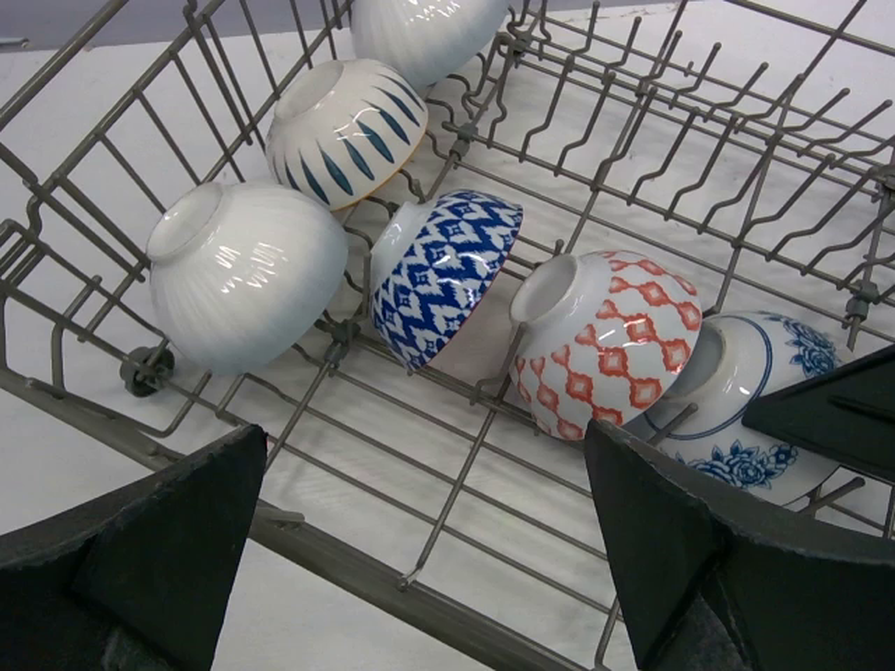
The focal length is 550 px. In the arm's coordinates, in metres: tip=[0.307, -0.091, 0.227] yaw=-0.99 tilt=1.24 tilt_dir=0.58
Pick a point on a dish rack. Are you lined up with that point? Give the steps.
Dish rack: at (709, 126)
Spot straight below the gripper: (437, 508)
Error right in the picture ~ 0.215 m
Error up in the picture ~ 0.289 m
Picture right, in the arm's axes = (cos(yaw), sin(yaw)) = (cos(-0.99), sin(-0.99)) = (0.549, -0.836)
Picture up, in the arm's axes = (-sin(yaw), cos(yaw)) = (0.836, 0.549)
Move = error right * picture right + error up * picture up = 0.215 * (0.549, -0.836) + 0.289 * (0.836, 0.549) = (0.360, -0.021) m
Goal = tip + move = (0.307, -0.091) + (0.360, -0.021) = (0.667, -0.112) m
Distance to move = sqrt(0.360**2 + (-0.021)**2) = 0.361 m
Lined up (within 0.02 m)? 0.361 >= 0.02, so no
